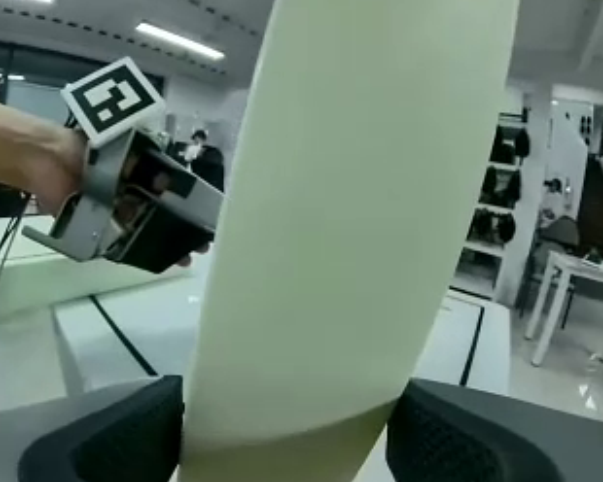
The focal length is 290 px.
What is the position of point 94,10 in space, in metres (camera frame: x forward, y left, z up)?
(2.627, 2.612, 2.935)

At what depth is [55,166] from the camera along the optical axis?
17.8 centimetres

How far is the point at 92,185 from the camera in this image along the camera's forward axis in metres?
0.180

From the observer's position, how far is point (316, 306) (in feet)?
0.179

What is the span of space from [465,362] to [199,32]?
4504 mm

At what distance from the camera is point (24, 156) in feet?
0.547

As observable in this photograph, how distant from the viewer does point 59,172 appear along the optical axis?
18.0 centimetres

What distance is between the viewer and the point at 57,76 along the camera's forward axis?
340.1 centimetres

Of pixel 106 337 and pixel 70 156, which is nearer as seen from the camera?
pixel 70 156

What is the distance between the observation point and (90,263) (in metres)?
0.320

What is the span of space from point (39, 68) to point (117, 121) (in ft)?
18.184

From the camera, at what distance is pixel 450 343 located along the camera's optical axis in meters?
0.374

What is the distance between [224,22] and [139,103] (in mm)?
4065

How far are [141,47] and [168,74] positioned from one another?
69.4 centimetres

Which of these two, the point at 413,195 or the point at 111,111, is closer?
the point at 413,195

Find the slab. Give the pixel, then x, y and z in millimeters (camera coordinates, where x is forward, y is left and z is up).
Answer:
(372, 123), at (49, -13, 21)

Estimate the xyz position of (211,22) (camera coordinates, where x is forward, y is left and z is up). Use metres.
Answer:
(3.087, 1.124, 2.774)
